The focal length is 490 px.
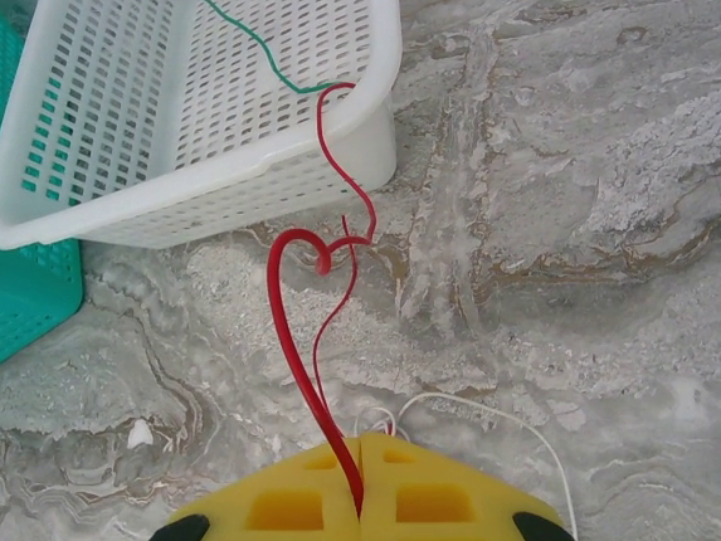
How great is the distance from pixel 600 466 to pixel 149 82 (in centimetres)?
40.9

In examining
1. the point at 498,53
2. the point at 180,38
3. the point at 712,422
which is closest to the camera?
the point at 712,422

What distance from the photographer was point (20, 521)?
32.6 cm

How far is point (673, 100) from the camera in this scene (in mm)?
247

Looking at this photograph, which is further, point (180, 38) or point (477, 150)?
point (180, 38)

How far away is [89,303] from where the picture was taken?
1.234 ft

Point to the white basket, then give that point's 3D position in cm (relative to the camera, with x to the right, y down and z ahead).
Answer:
[203, 186], at (-6.8, -3.6, 21.2)

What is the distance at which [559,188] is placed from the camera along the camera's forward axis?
0.255 meters

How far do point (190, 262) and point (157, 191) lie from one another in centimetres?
13.3

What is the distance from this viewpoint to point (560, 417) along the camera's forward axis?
0.713 feet

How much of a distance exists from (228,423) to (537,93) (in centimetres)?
26.2

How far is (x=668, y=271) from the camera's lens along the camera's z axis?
0.221 m

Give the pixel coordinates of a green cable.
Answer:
(253,37)

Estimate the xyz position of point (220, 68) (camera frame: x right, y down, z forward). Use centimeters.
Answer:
(-11.5, -16.6, 40.2)

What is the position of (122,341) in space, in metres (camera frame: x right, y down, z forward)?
(-0.170, 0.051, 0.347)

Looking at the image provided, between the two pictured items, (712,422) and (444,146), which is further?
(444,146)

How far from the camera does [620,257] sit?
0.231m

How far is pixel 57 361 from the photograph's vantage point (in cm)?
36.8

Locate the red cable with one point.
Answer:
(273, 293)

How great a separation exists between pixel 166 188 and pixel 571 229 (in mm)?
194
